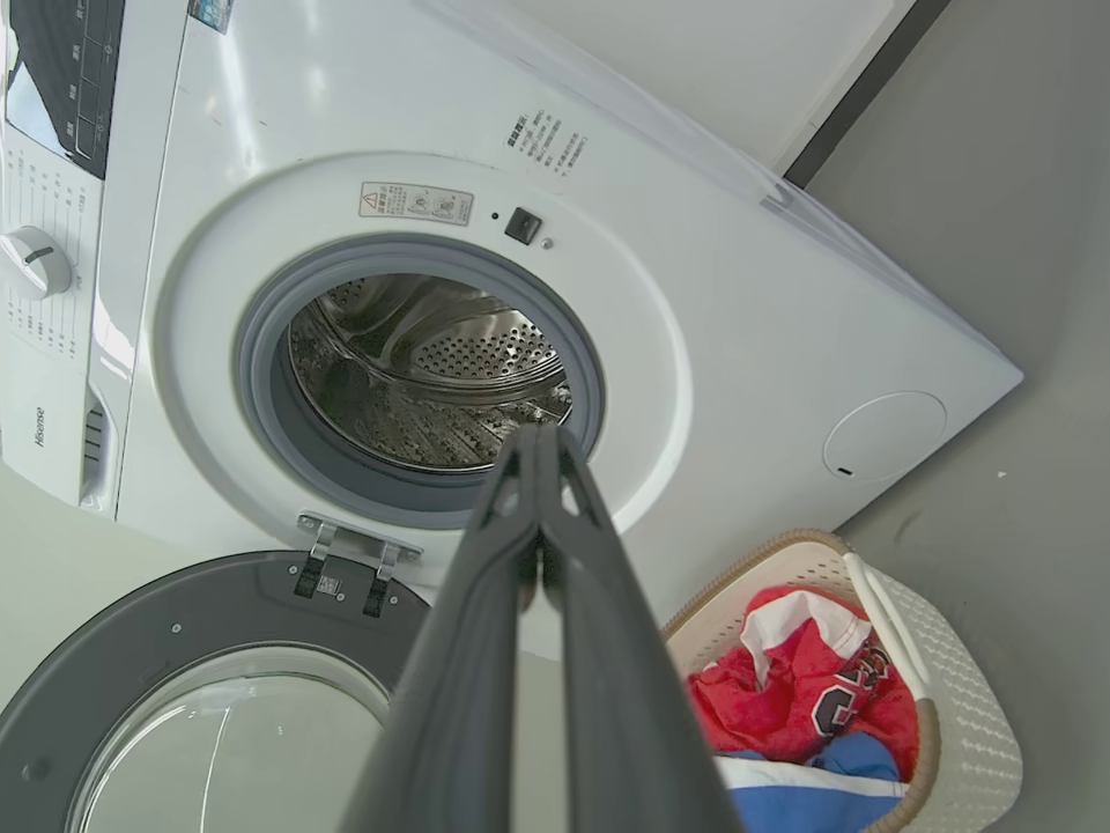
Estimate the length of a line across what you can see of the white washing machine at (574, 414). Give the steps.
Real size ≈ 95.2 cm
Edge pixels: (4, 414), (978, 414)
Apparent size = 978 − 4 = 974 px
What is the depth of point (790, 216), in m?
0.406
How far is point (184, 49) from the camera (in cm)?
35.5
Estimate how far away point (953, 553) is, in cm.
52.1
